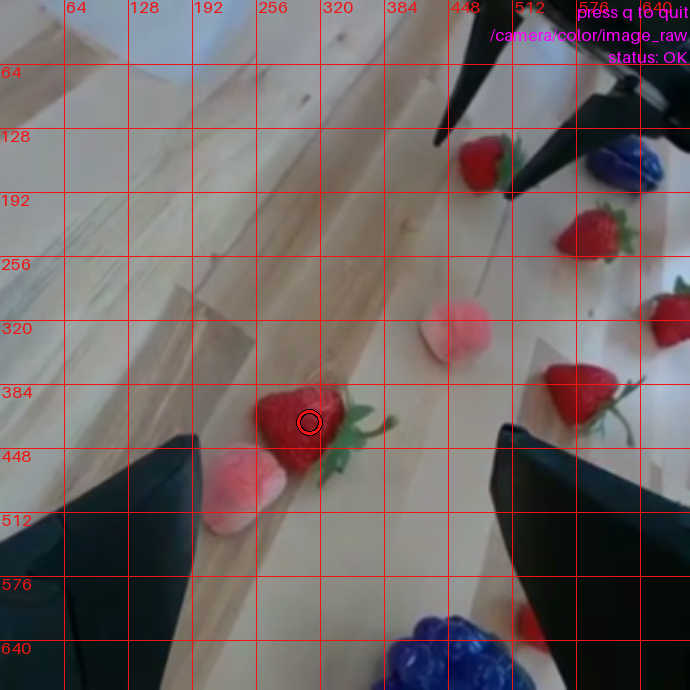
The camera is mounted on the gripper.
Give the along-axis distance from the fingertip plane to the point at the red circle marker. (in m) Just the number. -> 0.109
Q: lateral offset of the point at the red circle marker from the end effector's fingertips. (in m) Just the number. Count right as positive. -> -0.002
